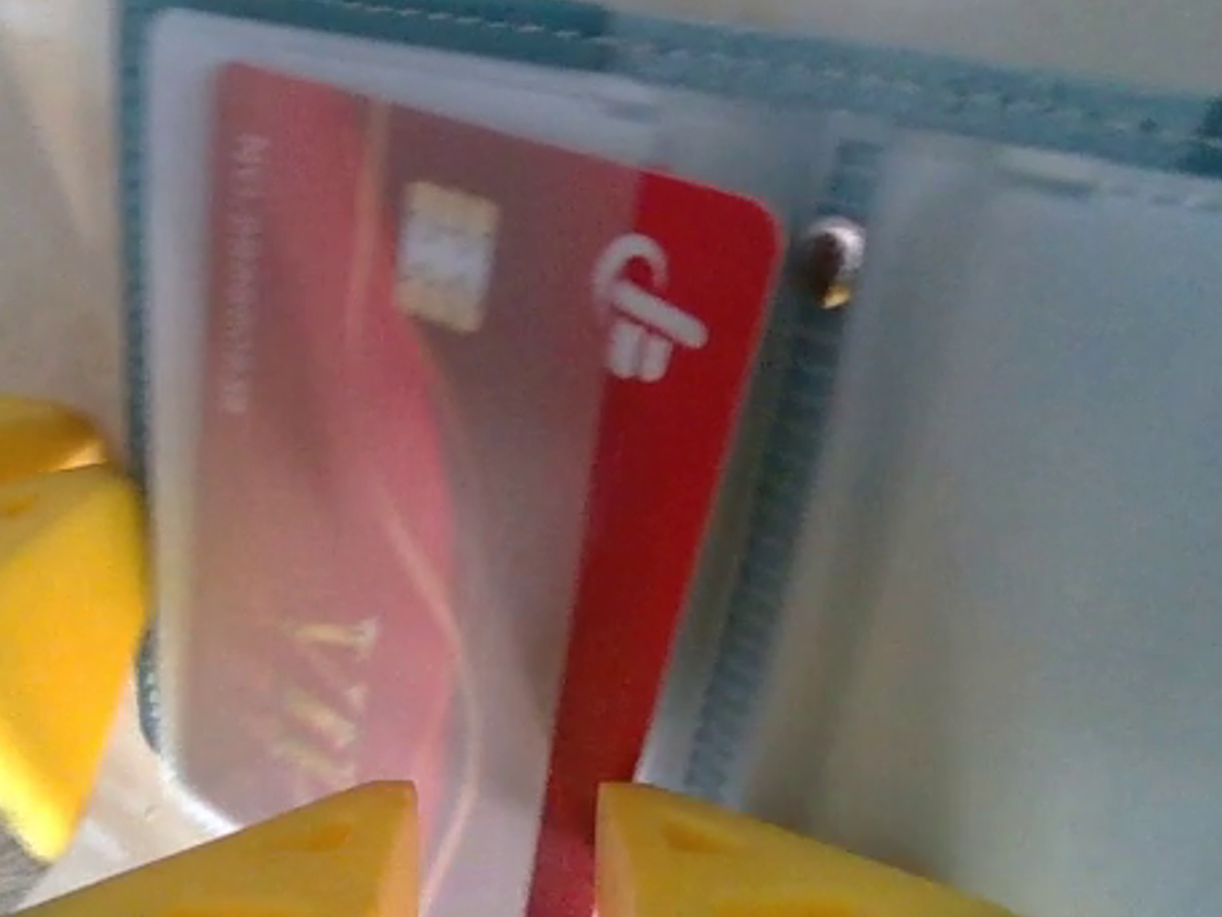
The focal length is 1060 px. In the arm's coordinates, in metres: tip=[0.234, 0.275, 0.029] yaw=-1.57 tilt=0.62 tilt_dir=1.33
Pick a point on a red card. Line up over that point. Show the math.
Red card: pixel (424, 561)
Going straight down, the gripper lands at: (541, 807)
Offset right in the picture ≈ -0.013 m
Offset up in the picture ≈ 0.021 m
Picture right, in the arm's axes = (cos(yaw), sin(yaw)) = (cos(-1.57), sin(-1.57)) = (0.001, -1.000)
Picture up, in the arm's axes = (-sin(yaw), cos(yaw)) = (1.000, 0.001)
Move = offset right × picture right + offset up × picture up = -0.013 × (0.001, -1.000) + 0.021 × (1.000, 0.001) = (0.021, 0.013) m
Goal = tip + move = (0.234, 0.275) + (0.021, 0.013) = (0.255, 0.288) m
Distance to move = √(0.021² + 0.013²) = 0.025 m
Lined up to begin with (within 0.02 m)? 0.025 ≥ 0.02, so no
